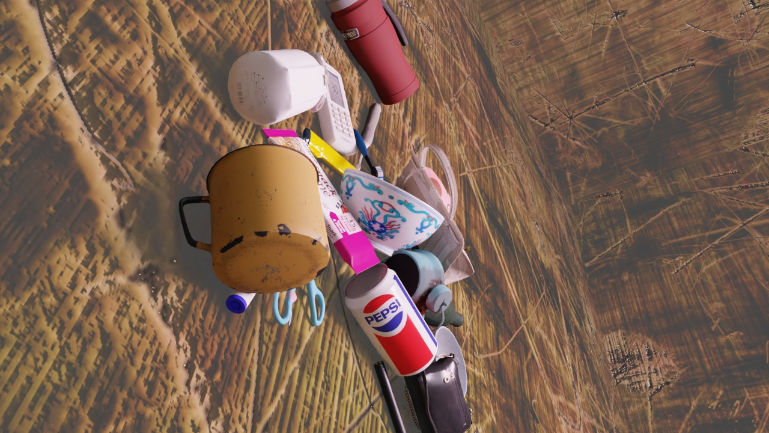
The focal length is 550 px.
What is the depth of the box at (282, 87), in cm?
62.9
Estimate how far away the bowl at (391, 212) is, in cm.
71.3
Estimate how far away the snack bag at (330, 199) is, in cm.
64.3
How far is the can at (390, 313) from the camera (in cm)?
67.4
